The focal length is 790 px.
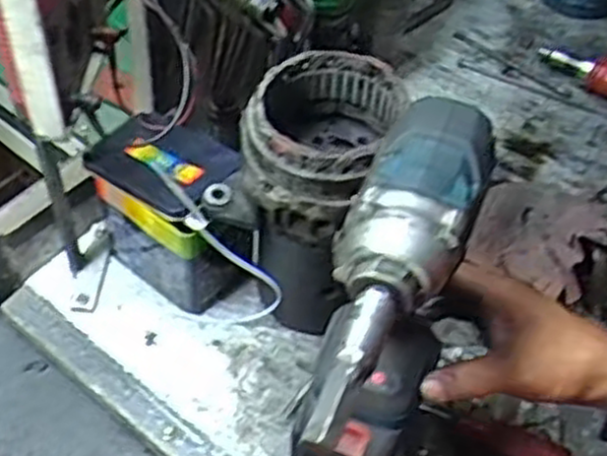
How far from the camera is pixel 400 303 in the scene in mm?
393

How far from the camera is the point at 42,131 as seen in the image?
0.545 metres

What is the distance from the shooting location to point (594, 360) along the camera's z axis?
19.71 inches

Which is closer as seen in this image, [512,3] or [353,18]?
[353,18]

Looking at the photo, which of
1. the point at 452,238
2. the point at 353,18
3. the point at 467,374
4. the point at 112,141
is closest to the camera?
the point at 452,238

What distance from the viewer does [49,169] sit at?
2.221ft

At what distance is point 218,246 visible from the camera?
2.214ft

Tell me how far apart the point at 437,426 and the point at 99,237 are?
0.370 m

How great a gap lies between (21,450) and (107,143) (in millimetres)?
292

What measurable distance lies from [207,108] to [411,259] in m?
0.444

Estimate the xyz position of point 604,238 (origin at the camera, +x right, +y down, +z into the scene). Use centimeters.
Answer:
(26.4, 1.0, 73.7)

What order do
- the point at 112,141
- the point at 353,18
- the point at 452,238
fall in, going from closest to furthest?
the point at 452,238
the point at 112,141
the point at 353,18

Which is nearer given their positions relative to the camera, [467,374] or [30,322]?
[467,374]

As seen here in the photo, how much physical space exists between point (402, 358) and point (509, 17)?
2.362 ft

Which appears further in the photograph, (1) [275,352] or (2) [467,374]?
(1) [275,352]

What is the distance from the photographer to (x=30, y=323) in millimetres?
746

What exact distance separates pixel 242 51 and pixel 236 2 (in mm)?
55

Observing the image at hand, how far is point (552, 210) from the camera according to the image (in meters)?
0.776

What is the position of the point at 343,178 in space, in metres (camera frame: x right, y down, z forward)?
(0.028, -0.035, 0.577)

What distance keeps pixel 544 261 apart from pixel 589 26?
1.450 ft

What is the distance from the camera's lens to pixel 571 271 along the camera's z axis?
742mm

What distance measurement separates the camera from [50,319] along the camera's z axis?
2.452ft

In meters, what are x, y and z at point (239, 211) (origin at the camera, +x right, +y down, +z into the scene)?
(-0.053, -0.014, 0.650)
